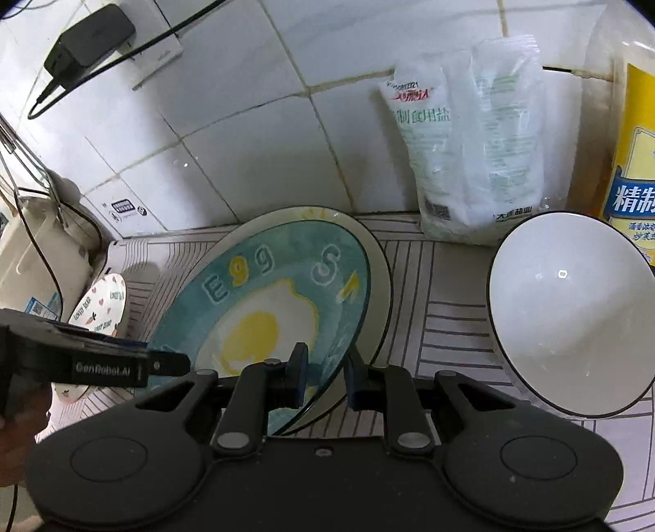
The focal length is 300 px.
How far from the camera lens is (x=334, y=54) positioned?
0.543 ft

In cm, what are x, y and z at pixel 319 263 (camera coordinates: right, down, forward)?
(-0.2, -1.4, 20.6)

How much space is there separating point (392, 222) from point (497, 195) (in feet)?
0.376

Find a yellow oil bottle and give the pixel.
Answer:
[631, 163]

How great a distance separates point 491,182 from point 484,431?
157 mm

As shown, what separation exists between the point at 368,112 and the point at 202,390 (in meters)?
0.214

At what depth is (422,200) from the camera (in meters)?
0.205

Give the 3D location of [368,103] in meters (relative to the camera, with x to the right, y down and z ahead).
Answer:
(0.034, -0.134, 0.195)

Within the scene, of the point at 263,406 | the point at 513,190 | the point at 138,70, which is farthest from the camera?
the point at 138,70

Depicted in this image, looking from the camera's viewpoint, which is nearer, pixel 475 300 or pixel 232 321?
pixel 475 300

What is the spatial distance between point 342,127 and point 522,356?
0.214 metres

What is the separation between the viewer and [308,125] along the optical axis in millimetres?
226

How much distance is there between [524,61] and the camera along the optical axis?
10.9cm

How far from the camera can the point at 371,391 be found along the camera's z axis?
0.092 m

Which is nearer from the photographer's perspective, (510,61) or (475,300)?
(510,61)

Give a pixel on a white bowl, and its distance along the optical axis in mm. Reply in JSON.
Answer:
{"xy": [569, 310], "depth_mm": 149}

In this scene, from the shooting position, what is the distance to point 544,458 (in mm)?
42

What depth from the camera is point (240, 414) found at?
66mm

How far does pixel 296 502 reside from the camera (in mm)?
41
